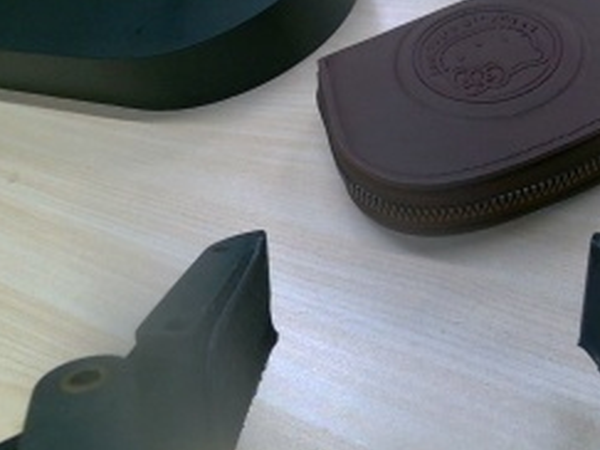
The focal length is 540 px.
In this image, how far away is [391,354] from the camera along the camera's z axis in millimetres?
151

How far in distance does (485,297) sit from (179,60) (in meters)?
0.157

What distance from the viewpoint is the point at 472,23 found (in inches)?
7.10

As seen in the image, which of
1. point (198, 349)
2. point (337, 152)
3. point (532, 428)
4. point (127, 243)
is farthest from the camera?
point (127, 243)

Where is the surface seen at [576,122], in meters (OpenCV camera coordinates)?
(0.078, -0.029, 0.143)

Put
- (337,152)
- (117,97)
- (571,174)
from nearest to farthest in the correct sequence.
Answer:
(571,174) → (337,152) → (117,97)

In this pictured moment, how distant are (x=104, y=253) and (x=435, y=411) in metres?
0.137

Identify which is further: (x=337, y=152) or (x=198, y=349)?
(x=337, y=152)

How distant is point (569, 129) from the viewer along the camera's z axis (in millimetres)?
142

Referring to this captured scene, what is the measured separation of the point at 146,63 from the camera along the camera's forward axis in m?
0.233

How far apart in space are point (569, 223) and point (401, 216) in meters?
0.051

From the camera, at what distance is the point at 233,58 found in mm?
231

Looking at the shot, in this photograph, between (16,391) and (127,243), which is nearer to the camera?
(16,391)

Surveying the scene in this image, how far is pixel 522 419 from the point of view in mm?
128

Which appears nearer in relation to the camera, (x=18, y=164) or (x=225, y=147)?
(x=225, y=147)

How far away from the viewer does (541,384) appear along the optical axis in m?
0.131

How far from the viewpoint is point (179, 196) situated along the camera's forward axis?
0.718 ft

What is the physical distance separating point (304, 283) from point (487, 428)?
7.2cm

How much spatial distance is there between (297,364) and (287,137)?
96 millimetres

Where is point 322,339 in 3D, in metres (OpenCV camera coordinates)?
(0.007, 0.034, 0.161)

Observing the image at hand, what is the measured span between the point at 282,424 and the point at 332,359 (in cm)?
2.2

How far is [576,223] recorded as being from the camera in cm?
15.3

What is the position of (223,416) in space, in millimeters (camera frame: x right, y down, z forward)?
(-11, 27, 78)
